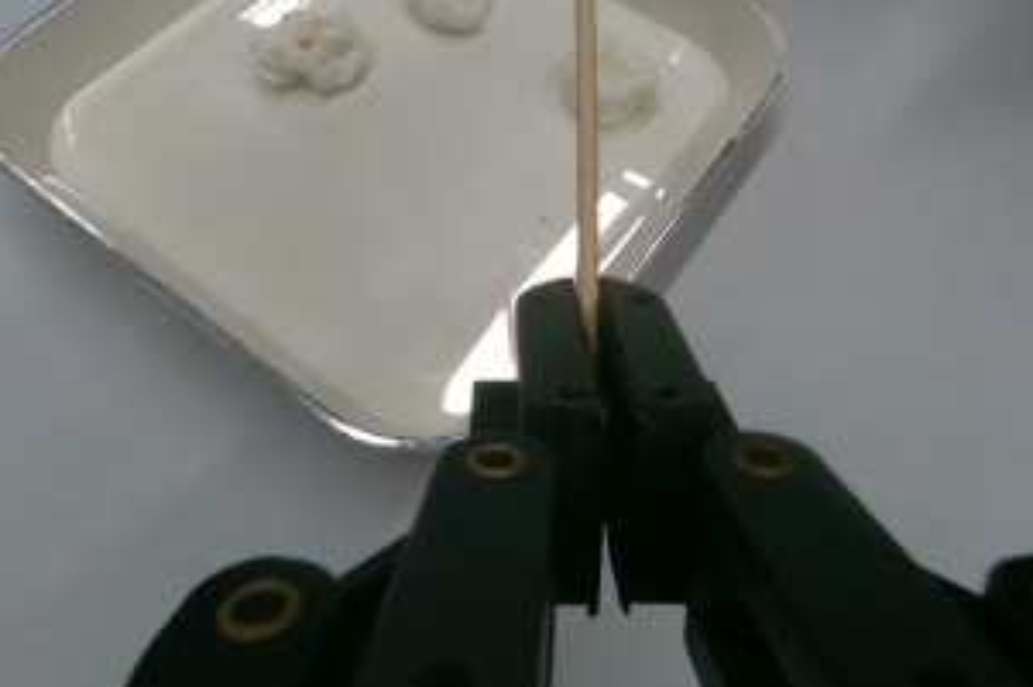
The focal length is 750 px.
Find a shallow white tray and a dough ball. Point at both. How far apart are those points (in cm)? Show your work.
Shallow white tray: pixel (344, 221), depth ≈ 17.2 cm
Dough ball: pixel (310, 46), depth ≈ 18.3 cm
Offset in the image plane ≈ 4.6 cm
Depth offset = 18.3 - 17.2 = 1.1 cm
Distance = sqrt(offset in the image plane^2 + depth offset^2) = sqrt(4.6^2 + 1.1^2) = 4.7 cm
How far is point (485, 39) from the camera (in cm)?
20.1
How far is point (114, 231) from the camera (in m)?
0.166
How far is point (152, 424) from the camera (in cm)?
15.0
